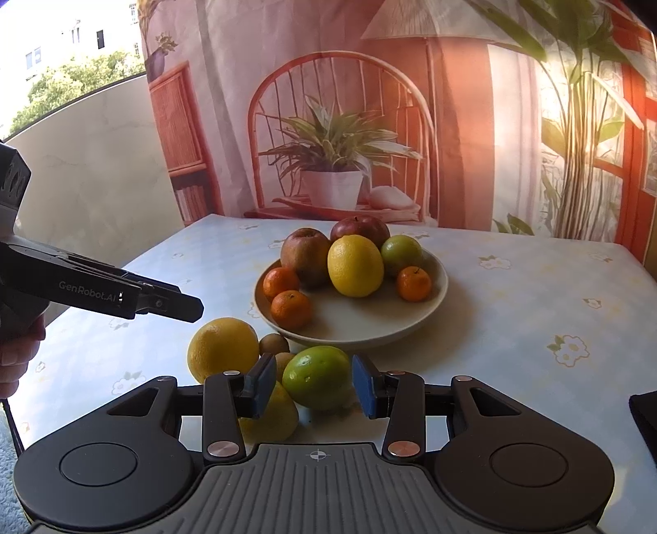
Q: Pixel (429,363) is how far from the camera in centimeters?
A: 23 cm.
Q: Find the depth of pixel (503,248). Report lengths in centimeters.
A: 36 cm.
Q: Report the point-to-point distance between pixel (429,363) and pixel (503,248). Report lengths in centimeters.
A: 25 cm.
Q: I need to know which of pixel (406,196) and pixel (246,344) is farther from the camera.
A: Pixel (406,196).
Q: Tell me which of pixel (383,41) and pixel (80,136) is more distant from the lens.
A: Pixel (80,136).
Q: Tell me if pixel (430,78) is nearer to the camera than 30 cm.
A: Nope.
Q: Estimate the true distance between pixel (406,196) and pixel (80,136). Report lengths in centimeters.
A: 104 cm.
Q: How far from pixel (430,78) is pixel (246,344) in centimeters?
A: 51 cm.
